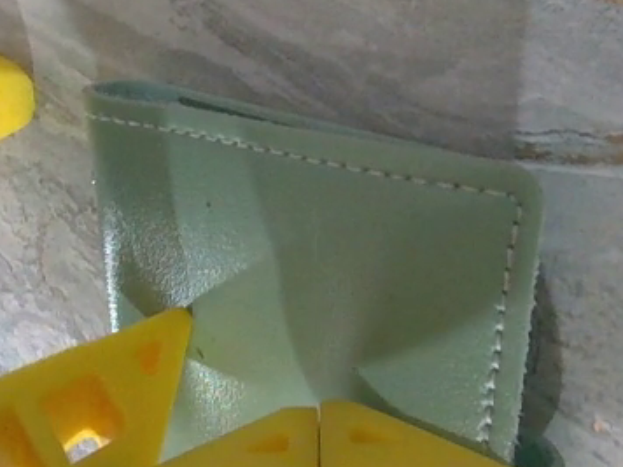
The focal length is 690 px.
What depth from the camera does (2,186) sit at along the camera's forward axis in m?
0.161

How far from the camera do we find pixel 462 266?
0.288ft

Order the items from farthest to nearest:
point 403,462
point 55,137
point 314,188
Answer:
point 55,137 → point 314,188 → point 403,462

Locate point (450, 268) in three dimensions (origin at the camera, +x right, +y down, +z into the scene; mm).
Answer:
(18, 4, 89)

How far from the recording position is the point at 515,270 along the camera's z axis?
0.278 feet

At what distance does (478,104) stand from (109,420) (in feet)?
0.223

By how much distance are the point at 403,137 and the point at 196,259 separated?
0.129ft

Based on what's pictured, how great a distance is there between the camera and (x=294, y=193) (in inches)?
3.84

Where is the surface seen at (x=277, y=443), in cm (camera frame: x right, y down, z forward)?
(-0.4, 2.4, 8.2)

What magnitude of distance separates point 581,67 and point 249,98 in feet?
0.172

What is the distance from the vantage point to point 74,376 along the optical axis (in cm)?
9.8

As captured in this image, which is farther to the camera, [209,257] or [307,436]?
[209,257]

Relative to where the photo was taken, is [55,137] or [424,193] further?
[55,137]

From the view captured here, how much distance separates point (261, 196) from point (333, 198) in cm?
1.2

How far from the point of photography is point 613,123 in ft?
0.272

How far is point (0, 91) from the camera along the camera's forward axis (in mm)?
134

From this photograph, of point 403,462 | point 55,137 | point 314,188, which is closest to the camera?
point 403,462

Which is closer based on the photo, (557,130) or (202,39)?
(557,130)

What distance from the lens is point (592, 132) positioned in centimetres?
8.5

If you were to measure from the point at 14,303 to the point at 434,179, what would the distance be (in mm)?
132

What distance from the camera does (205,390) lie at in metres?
0.123

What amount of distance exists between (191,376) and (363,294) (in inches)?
1.68

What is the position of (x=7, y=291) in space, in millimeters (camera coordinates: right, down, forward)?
(-78, 15, 177)
